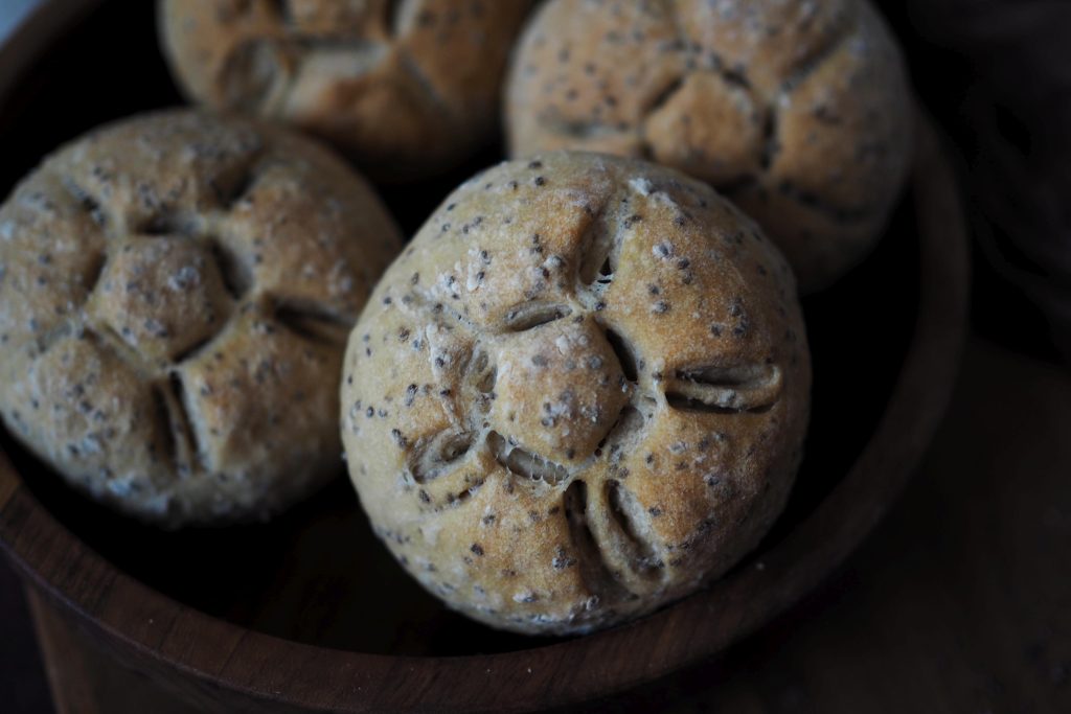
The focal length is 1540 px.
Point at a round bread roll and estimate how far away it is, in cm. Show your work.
Pixel: (577, 393)
Edge pixels: (436, 594), (714, 196)
Span in pixels = √((714 - 436)² + (594 - 196)²) = 485 px
Actual span ≈ 9.4 cm
Distance = focal length × actual span / span in pixels = 1540 × 9.4 / 485 = 29.8 cm
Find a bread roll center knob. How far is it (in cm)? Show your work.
Pixel: (560, 389)
Edge pixels: (547, 459), (571, 317)
Span in pixels = √((571 - 547)² + (459 - 317)²) = 144 px
Actual span ≈ 2.7 cm
Distance = focal length × actual span / span in pixels = 1540 × 2.7 / 144 = 28.9 cm
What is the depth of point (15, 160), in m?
0.386
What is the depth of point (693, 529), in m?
0.294
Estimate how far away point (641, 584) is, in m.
0.302
